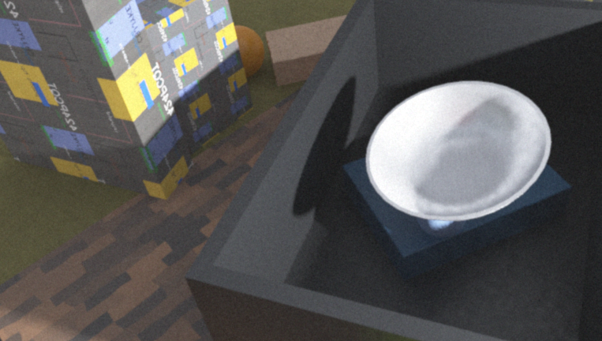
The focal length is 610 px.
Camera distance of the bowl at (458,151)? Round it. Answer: 48 cm
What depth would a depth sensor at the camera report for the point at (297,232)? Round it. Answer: 53 cm
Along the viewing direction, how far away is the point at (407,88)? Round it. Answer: 68 cm
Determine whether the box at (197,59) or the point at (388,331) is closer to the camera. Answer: the point at (388,331)
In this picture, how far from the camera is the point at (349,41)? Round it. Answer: 57 cm
